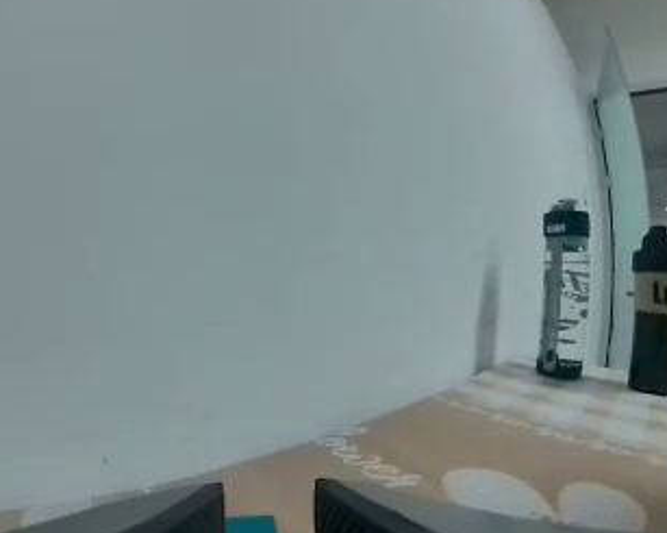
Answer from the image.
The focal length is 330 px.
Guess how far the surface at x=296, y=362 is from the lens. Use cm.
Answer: 26.1 centimetres
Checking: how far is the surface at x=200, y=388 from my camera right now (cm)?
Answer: 20.5 centimetres
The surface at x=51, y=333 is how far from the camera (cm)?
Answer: 14.4 centimetres
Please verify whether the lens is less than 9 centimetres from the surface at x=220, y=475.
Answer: no
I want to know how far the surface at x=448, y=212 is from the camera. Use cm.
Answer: 43.0 centimetres
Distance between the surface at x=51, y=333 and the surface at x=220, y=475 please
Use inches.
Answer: 6.3 inches
